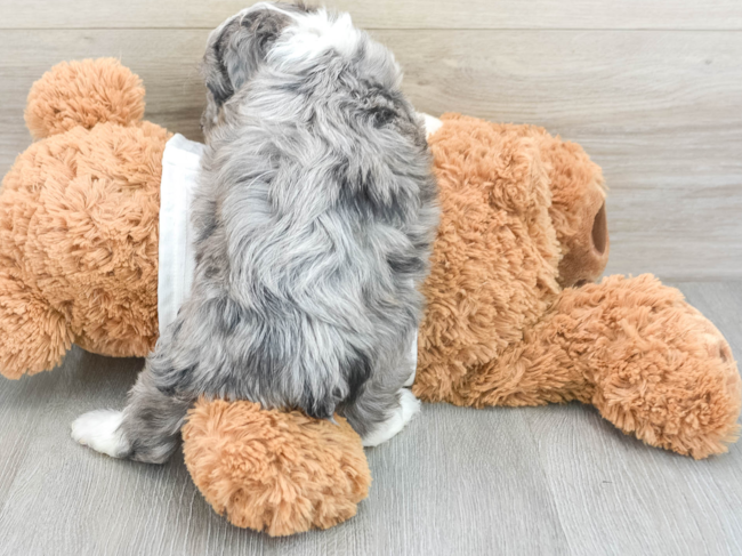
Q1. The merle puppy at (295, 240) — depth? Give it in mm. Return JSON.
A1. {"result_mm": 667}

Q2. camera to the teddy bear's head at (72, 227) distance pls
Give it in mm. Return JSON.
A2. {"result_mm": 747}

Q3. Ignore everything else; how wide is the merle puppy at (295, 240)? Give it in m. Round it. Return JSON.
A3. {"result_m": 0.15}

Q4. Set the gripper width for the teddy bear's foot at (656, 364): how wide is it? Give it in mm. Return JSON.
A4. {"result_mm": 93}

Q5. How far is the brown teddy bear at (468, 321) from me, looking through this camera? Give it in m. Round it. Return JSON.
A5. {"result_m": 0.76}

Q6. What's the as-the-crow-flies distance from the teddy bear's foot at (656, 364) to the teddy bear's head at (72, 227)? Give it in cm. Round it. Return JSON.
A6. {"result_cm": 40}

